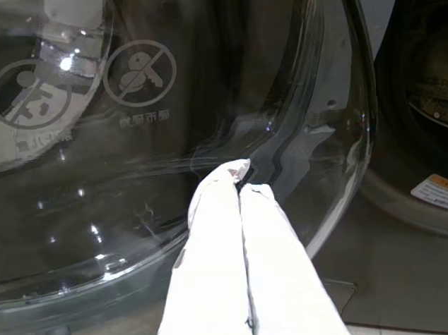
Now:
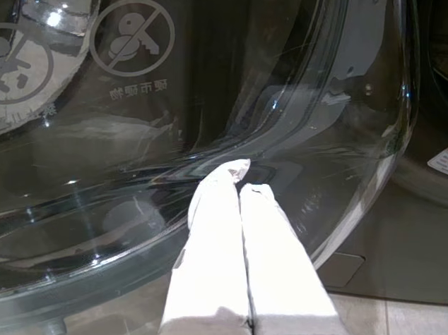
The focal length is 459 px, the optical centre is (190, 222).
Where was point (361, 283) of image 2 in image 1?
[355, 312]
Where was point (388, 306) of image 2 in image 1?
[383, 334]
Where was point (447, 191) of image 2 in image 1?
[431, 218]
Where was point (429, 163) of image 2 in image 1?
[413, 193]
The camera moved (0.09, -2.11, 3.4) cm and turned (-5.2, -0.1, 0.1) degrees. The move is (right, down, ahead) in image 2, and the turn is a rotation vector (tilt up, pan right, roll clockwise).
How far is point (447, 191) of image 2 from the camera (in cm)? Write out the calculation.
Same point in image 1: (431, 218)
Lens distortion: small
Corrected for the turn = (431, 218) rotated by (5.2, 0.1, -0.1) degrees = (433, 176)
Disparity in y = 176 - 191 = -15 px
Pixels from centre = 176 - 222 = -46 px
Depth = (focal length × move down - pixels from centre × move ahead) / disparity = (459 × (-2.11) - (-46) × 3.4) / (-15) = (-968.49 - (-156.4)) / (-15) = -812.09 / (-15) = 54.1 cm
